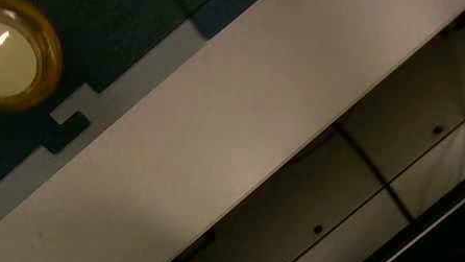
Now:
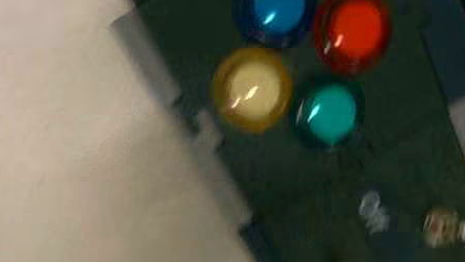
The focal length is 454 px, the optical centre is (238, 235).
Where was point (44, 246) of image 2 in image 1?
out of view
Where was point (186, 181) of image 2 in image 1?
out of view
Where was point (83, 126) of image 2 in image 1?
out of view
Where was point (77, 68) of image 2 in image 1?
out of view
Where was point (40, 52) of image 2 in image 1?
out of view
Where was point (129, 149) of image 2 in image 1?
out of view
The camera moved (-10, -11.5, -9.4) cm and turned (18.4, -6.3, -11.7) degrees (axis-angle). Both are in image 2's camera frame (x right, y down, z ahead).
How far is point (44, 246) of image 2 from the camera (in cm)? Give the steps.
Match in image 1: out of view, so can't triangulate
Estimated depth ≈ 28.0 cm
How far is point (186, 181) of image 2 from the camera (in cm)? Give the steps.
Match in image 1: out of view, so can't triangulate
Estimated depth ≈ 27.8 cm
